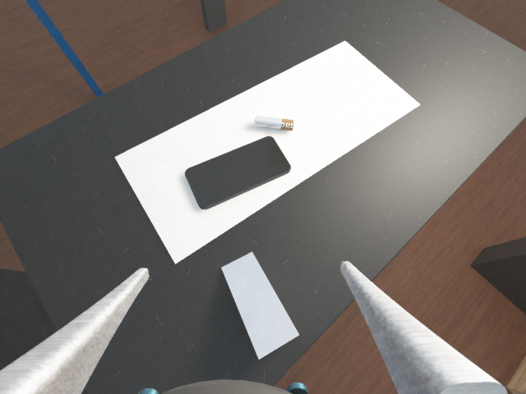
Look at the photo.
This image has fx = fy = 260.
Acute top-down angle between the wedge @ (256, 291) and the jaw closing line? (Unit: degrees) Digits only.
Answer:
64
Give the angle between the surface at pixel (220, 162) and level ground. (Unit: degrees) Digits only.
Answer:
0
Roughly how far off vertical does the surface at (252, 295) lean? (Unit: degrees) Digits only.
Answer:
61
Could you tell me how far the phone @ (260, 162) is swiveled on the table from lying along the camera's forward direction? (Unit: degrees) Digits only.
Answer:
59
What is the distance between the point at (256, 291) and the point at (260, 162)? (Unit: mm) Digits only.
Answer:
194
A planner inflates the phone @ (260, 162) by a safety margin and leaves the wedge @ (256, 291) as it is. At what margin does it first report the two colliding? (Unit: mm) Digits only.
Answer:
85
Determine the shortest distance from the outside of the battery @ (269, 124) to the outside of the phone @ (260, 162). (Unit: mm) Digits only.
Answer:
17
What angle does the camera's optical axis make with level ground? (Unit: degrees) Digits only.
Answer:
67
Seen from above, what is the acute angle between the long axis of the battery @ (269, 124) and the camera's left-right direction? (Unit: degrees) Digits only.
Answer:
7
